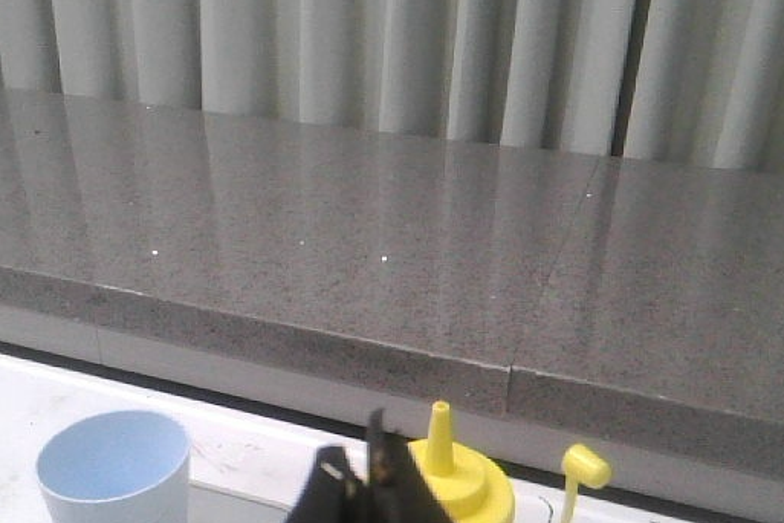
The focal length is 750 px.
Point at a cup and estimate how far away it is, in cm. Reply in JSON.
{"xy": [118, 503], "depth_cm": 35.6}
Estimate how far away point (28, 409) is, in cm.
63.4
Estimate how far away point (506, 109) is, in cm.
110.7
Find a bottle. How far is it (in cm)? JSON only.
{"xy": [472, 490], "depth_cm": 28.6}
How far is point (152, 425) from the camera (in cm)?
41.2
